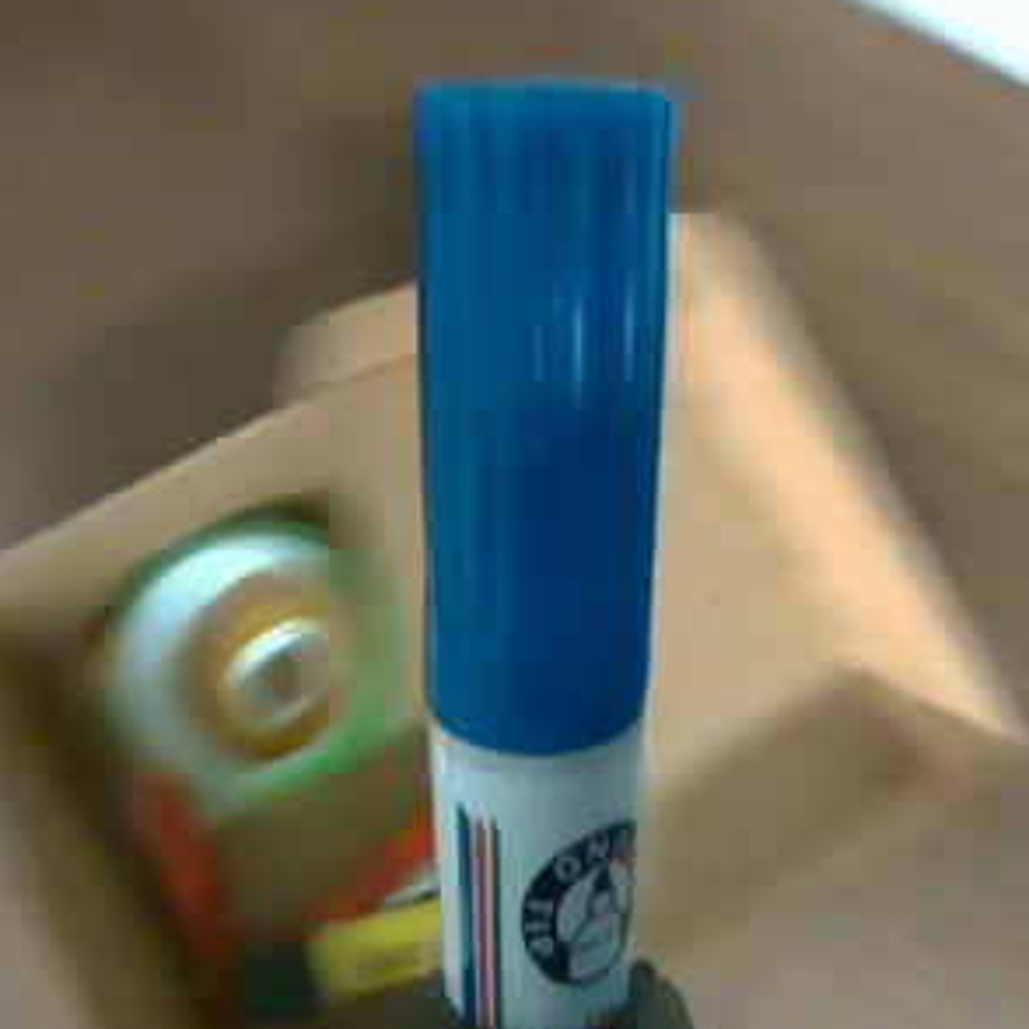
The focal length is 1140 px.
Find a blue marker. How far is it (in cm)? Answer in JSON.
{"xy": [540, 152], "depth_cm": 6.2}
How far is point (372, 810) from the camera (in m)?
0.419
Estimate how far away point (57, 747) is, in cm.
41.6
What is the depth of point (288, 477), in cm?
40.3
